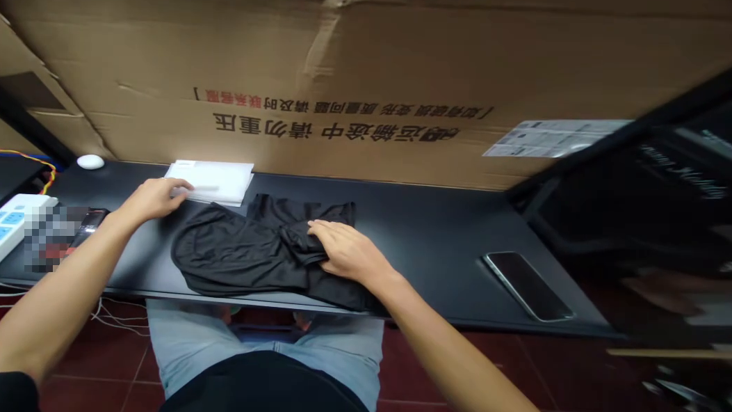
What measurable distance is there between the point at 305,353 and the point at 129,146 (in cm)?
71.1

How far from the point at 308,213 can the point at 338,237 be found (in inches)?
5.26

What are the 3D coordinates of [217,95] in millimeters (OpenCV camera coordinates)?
(-233, -249, 319)

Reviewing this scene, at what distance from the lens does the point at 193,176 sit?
1.318 ft

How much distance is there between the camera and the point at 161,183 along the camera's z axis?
0.285 metres

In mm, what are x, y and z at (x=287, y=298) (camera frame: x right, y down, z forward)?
(-118, 200, 342)

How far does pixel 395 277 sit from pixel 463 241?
42.7 centimetres

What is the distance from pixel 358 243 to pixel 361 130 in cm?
28.5

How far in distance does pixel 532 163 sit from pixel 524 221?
0.599 ft

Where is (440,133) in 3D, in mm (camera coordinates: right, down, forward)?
(130, -186, 540)

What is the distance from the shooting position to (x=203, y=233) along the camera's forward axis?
337 mm

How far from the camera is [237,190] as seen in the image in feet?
1.394

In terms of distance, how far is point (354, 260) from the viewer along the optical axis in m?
0.349

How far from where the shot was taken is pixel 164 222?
0.353 metres

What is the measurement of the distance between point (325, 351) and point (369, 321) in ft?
0.401

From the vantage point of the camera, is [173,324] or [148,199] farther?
[173,324]

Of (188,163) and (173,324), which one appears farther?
(188,163)

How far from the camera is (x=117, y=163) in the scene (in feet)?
1.252

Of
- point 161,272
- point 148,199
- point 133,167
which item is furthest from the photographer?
point 133,167

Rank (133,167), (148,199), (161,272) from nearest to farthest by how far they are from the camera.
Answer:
(148,199), (161,272), (133,167)

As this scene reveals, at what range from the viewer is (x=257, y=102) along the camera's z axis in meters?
0.347

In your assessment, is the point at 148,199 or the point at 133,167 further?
the point at 133,167

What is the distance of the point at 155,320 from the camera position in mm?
332
